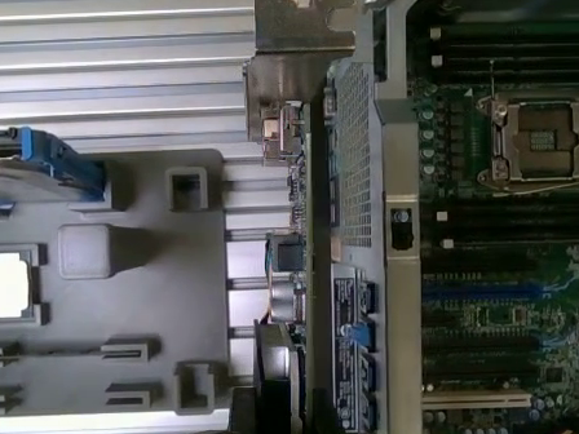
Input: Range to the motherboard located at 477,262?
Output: approximately 15.9 inches
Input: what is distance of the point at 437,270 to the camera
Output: approximately 15.7 inches
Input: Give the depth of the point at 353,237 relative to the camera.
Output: approximately 12.4 inches
